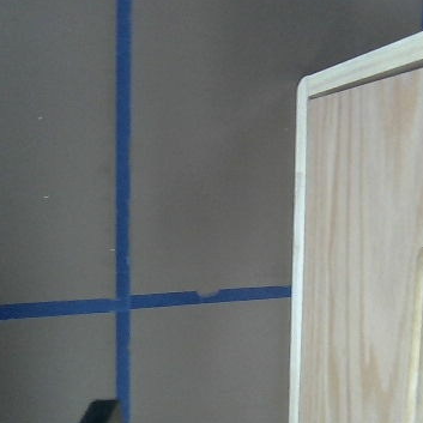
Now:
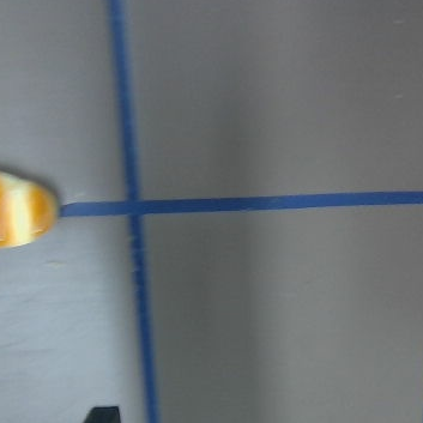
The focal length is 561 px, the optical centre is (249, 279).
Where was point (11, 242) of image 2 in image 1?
out of view
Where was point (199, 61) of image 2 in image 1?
out of view
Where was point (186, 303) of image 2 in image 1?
out of view
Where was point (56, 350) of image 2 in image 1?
out of view
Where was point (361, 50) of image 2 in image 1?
out of view
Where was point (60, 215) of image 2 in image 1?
out of view
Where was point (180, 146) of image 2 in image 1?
out of view
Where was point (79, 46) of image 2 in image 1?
out of view
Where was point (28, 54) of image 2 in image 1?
out of view
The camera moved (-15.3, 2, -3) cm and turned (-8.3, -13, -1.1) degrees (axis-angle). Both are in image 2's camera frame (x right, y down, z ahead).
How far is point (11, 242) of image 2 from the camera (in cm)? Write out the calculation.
In image 1: out of view, so can't triangulate
Depth ≈ 36.3 cm
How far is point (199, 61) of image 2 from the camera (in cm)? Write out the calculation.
In image 1: out of view, so can't triangulate
Depth ≈ 36.6 cm
